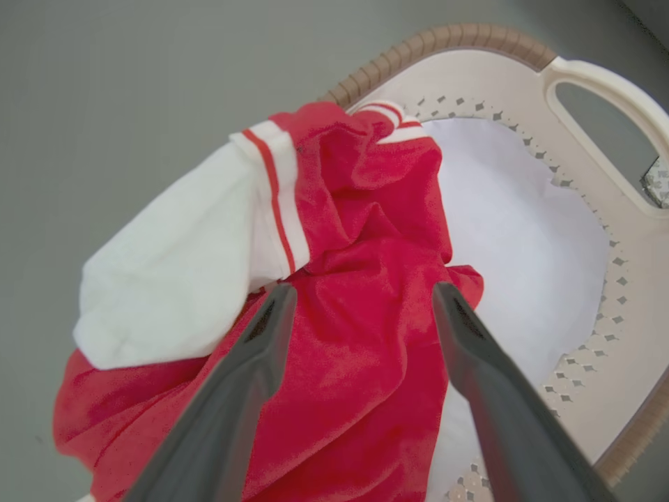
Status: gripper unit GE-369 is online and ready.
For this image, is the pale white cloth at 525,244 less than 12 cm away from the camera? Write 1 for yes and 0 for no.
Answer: 0
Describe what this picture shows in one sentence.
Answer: A red and white piece of fabric with striped trim lies over the edge of a cream basket with a white lining, between two dark gripper fingers on a grey surface.
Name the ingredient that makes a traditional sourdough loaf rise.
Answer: A sourdough starter (wild yeast).
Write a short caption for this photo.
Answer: A gripper hovers over red and white fabric draped on a basket.
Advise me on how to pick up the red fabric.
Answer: Pinch a raised fold and lift slowly.
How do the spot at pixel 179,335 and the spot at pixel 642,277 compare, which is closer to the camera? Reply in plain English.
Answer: From the camera's viewpoint, the closer of the spot at pixel 179,335 and the spot at pixel 642,277 is the spot at pixel 179,335.
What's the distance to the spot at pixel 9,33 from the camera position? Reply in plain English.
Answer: In camera coordinates, the spot at pixel 9,33 has a depth of 33.8 cm.
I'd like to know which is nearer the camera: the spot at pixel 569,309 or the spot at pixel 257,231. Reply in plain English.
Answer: Looking at the spot at pixel 569,309 and the spot at pixel 257,231, the camera sits closer to the spot at pixel 257,231.
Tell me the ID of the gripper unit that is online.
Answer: The gripper unit's ID is GE-369.
